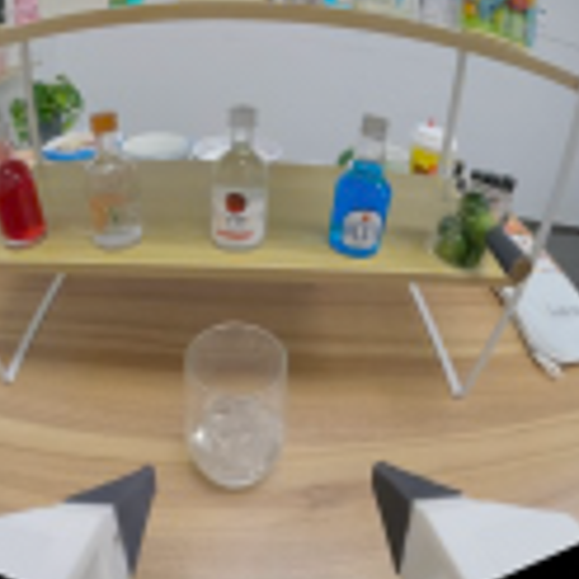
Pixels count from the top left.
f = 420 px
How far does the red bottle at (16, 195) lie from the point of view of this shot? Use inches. Looks like 9.6 in.
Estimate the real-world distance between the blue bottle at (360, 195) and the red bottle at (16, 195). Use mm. Around 244 mm.
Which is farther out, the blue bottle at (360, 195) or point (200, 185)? My answer is point (200, 185).
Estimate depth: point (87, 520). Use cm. Depth: 7.9 cm.
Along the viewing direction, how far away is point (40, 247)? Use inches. Roughly 10.8 in.
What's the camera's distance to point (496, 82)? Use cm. About 186.8 cm from the camera.
